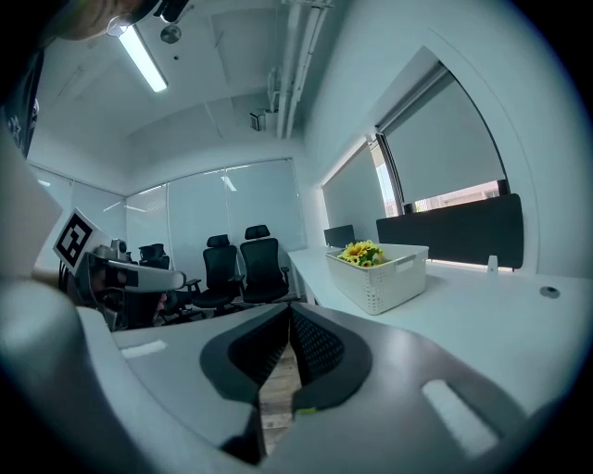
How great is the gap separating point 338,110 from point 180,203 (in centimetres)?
266.5

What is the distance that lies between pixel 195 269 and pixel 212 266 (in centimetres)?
54.3

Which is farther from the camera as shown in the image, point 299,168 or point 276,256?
point 299,168

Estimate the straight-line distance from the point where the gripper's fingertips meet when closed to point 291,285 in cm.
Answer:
217.2

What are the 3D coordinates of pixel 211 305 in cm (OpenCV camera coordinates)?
(-91.5, 78.6, 131.9)

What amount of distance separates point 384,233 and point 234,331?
0.97m

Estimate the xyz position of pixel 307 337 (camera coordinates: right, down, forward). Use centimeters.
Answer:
(0.8, 6.5, 7.6)

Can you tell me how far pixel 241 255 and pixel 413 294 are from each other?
2132 millimetres

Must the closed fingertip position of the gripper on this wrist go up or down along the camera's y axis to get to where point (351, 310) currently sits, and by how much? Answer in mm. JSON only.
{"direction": "down", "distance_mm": 176}

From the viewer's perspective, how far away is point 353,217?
149.5cm

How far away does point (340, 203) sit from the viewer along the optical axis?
5.681 ft

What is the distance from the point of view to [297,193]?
2254 mm

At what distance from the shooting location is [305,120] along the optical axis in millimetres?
2000

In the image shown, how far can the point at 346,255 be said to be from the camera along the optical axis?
52.0 centimetres

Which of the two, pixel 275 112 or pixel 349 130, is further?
pixel 275 112

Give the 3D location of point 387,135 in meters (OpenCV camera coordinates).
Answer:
(0.725, -0.768, 0.838)

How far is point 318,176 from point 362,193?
34.38 inches

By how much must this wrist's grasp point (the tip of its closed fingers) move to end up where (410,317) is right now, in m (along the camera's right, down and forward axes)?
(0.293, 0.152, 0.149)

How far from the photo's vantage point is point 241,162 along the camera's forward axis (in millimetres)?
2140

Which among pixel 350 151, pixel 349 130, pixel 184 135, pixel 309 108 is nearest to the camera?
pixel 349 130

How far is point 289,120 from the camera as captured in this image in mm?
1858

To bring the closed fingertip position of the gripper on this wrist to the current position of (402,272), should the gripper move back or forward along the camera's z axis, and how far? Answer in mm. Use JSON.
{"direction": "forward", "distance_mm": 205}

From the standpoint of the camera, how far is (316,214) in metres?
2.27

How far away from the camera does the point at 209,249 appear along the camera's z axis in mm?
1830

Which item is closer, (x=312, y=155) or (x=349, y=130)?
(x=349, y=130)

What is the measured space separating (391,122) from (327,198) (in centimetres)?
142.0

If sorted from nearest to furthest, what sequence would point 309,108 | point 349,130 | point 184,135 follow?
1. point 349,130
2. point 309,108
3. point 184,135
